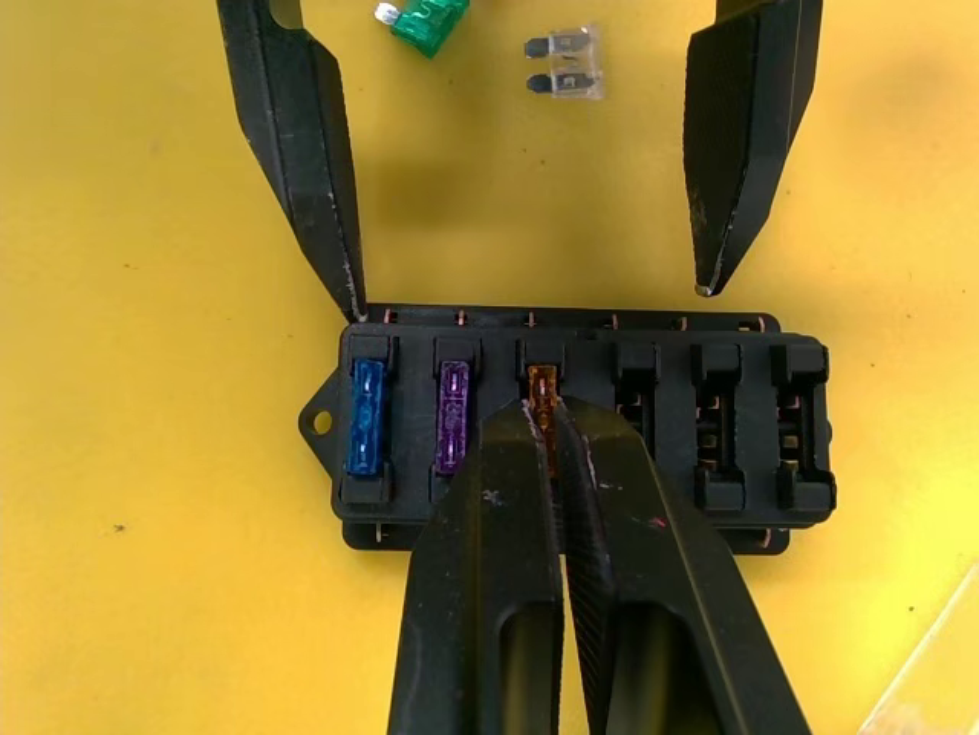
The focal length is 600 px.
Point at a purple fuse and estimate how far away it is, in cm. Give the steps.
Location: (453, 382)
Edges: (449, 474), (456, 361)
Size in the image = √((456 − 449)² + (474 − 361)²) = 113 px
Actual size ≈ 2.1 cm
Distance = focal length × actual size / size in the image = 600 × 2.1 / 113 = 11.2 cm
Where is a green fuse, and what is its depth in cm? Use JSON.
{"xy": [426, 22], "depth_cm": 14.4}
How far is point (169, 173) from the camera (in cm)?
14.2
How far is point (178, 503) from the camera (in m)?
0.131
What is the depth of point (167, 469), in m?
0.132
